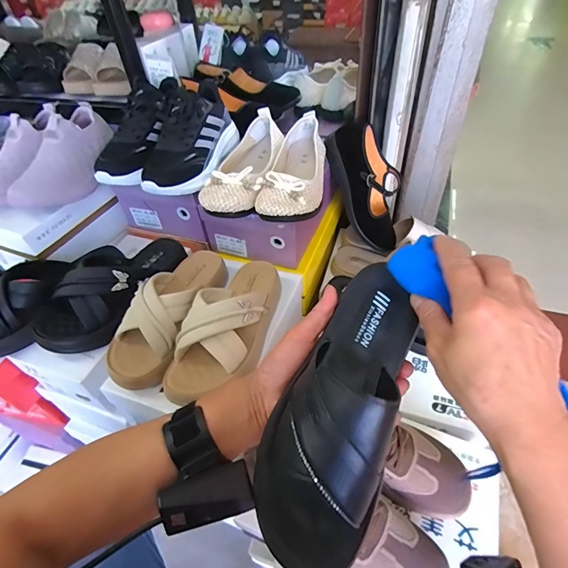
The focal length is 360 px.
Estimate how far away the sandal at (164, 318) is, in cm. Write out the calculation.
Edge pixels: (209, 250), (120, 386)
Actual size parallel to the image plane ≈ 23.3 cm
Size in pixels = √((209 - 120)² + (386 - 250)²) = 163 px
Depth = focal length × actual size / size in pixels = 360 × 23.3 / 163 = 51.5 cm
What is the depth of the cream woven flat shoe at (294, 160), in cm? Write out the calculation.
Edge pixels: (313, 110), (270, 219)
Actual size parallel to the image plane ≈ 18.8 cm
Size in pixels = √((313 - 270)² + (219 - 110)²) = 117 px
Depth = focal length × actual size / size in pixels = 360 × 18.8 / 117 = 57.8 cm
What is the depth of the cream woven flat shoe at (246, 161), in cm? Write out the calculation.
Edge pixels: (269, 111), (205, 210)
Actual size parallel to the image plane ≈ 19.4 cm
Size in pixels = √((269 - 205)² + (210 - 111)²) = 118 px
Depth = focal length × actual size / size in pixels = 360 × 19.4 / 118 = 59.2 cm
